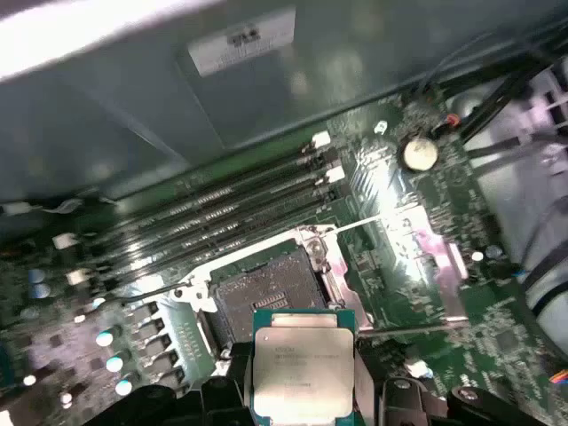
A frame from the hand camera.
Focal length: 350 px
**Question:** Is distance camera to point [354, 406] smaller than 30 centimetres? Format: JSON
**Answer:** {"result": true}

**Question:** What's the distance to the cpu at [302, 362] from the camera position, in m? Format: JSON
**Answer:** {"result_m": 0.148}

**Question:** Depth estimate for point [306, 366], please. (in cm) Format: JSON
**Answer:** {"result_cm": 14.8}

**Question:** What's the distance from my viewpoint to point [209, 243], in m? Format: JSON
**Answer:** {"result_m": 0.238}

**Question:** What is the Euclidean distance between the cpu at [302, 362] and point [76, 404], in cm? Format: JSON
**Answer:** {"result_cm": 16.7}

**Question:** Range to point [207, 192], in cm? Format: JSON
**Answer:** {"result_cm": 23.8}

